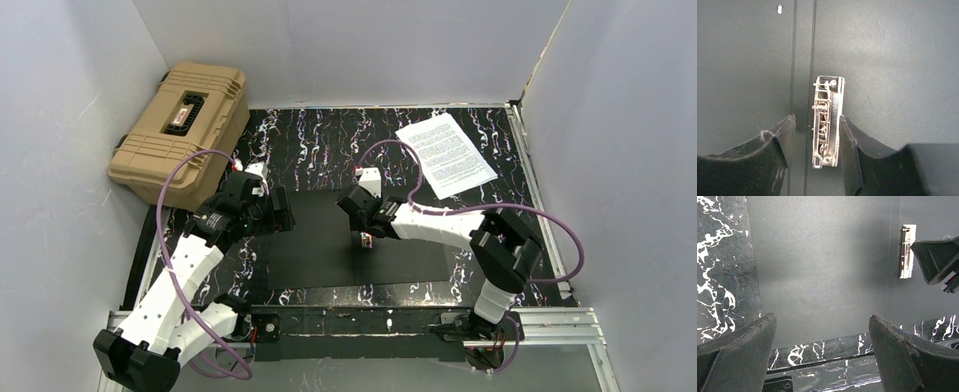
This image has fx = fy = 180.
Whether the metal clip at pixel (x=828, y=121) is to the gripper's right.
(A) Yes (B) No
A
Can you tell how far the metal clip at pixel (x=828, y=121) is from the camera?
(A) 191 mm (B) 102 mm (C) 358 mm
A
